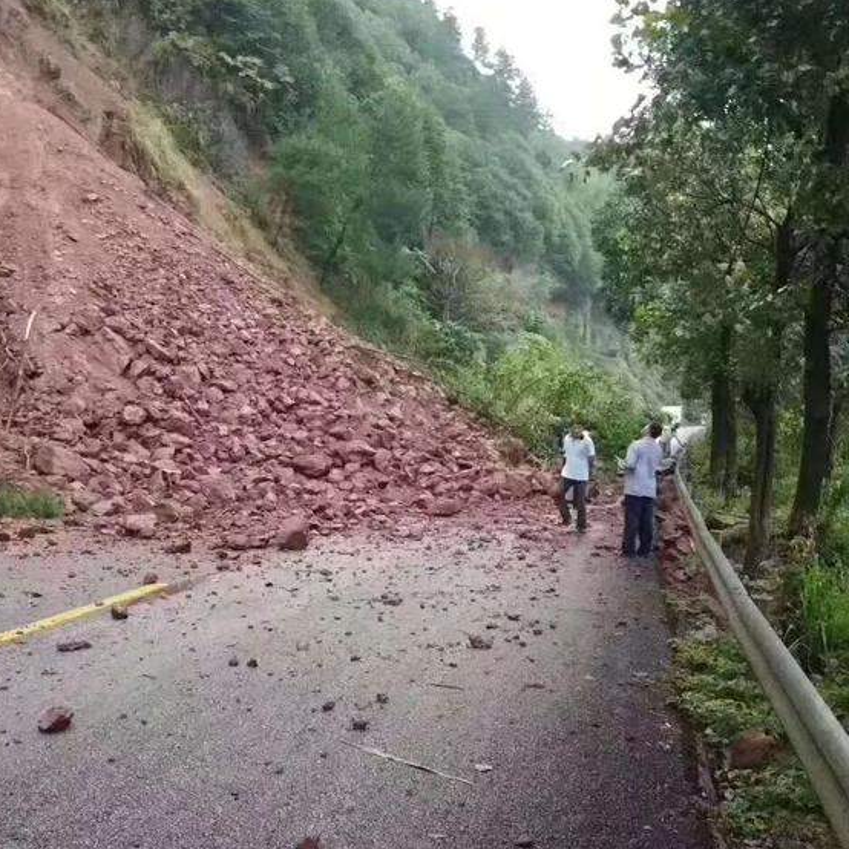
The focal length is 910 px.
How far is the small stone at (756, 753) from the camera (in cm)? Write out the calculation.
Edges: (729, 750), (777, 750)
Actual size ≈ 23.3 cm
Size in pixels = 777 − 729 = 48 px
Distance = focal length × actual size / size in pixels = 910 × 23.3 / 48 = 441.7 cm
